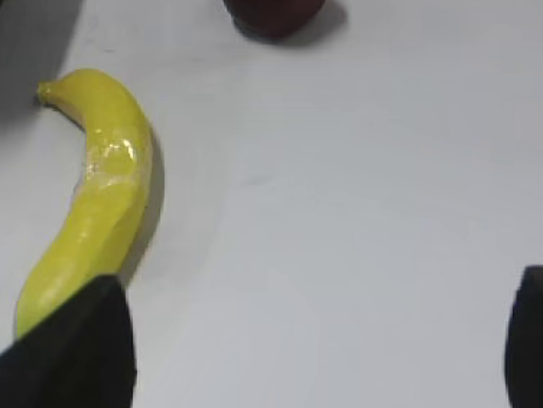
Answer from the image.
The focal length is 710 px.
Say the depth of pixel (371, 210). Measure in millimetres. 394 mm
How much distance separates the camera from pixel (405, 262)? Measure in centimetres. 37.4 cm
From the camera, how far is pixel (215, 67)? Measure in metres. 0.467 m
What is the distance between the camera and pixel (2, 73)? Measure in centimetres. 47.4 cm
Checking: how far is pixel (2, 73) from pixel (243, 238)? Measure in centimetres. 20.6 cm
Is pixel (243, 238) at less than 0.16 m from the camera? No
